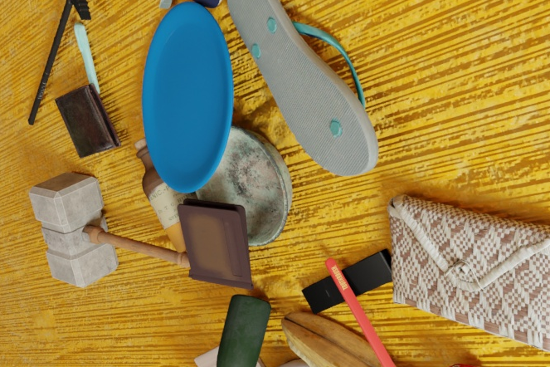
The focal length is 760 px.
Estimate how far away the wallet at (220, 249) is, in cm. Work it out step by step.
Edge pixels: (215, 202), (215, 283)
True size ≈ 10.1 cm
Size in pixels = 283 − 202 = 81 px
Distance from the camera = focal length × true size ÷ size in pixels = 760 × 10.1 ÷ 81 = 94.8 cm
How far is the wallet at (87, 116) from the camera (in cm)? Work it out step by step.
Edge pixels: (73, 90), (100, 152)
True size ≈ 9.9 cm
Size in pixels = √((100 − 73)² + (152 − 90)²) = 68 px
Distance from the camera = focal length × true size ÷ size in pixels = 760 × 9.9 ÷ 68 = 110.6 cm
